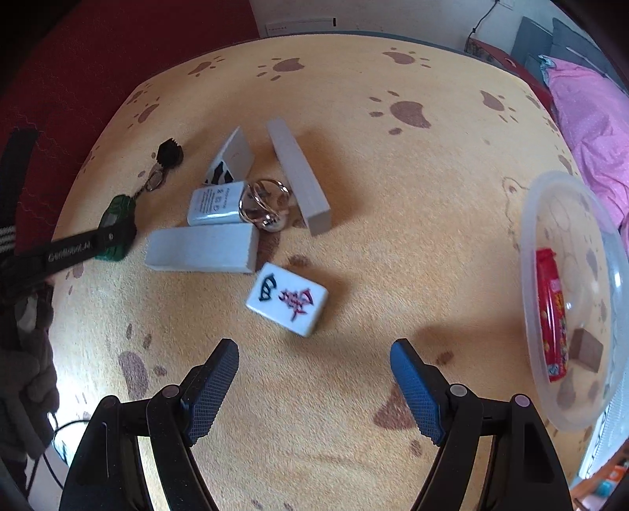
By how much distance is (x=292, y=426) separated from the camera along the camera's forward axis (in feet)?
0.432

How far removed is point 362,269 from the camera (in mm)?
150

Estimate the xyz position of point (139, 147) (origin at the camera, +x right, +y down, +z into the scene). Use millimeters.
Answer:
(-222, -163, 212)

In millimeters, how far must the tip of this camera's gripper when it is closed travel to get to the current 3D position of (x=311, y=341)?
14

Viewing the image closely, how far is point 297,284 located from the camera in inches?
5.21

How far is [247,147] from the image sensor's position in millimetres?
159

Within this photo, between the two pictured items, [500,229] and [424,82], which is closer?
[500,229]

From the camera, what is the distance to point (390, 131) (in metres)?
0.173

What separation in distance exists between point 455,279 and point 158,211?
0.245m

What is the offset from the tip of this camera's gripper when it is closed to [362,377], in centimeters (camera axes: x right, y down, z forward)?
(2.7, 2.4, 0.6)

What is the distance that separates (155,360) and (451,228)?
241mm

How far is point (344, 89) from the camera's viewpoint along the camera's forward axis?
0.190 m

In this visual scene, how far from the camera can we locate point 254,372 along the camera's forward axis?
5.58 inches

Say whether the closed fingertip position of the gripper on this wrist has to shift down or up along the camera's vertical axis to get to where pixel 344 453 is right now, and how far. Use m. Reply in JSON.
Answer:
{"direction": "down", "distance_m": 0.076}

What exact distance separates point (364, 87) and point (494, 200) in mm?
168

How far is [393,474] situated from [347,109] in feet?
0.967

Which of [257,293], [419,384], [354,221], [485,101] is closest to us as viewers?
[419,384]

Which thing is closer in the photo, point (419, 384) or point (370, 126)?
point (419, 384)

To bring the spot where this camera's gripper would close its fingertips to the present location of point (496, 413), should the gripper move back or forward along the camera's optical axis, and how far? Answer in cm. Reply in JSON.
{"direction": "back", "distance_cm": 7.1}

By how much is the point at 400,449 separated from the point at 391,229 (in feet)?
0.480

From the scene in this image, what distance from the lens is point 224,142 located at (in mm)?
188

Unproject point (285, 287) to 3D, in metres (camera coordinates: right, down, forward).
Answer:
(-0.017, 0.006, 0.133)

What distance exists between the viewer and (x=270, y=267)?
13.6 centimetres

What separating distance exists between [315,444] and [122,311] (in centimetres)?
19.0

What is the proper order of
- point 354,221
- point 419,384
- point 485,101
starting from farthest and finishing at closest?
1. point 485,101
2. point 354,221
3. point 419,384

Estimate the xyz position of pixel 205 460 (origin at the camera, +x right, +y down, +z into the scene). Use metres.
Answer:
(-0.083, 0.138, 0.129)

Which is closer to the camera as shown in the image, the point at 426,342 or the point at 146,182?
the point at 426,342
